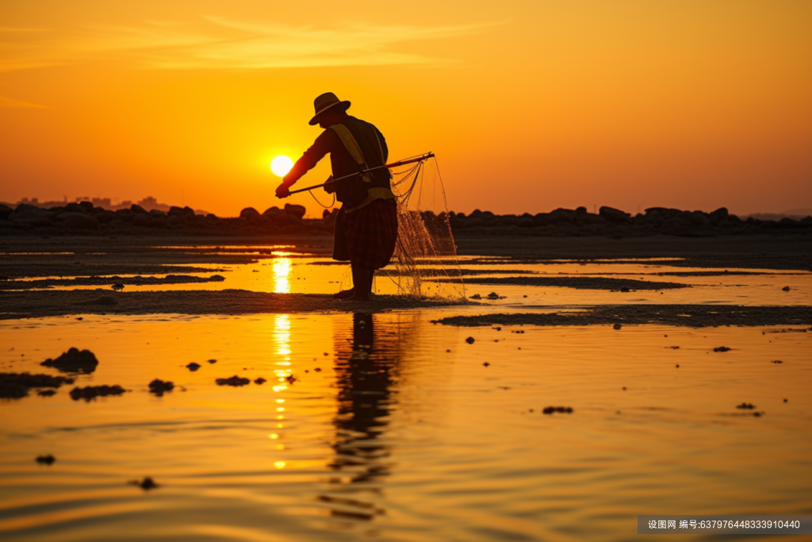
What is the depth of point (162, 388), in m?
6.703
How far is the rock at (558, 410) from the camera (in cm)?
605.1
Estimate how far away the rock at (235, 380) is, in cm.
703.9
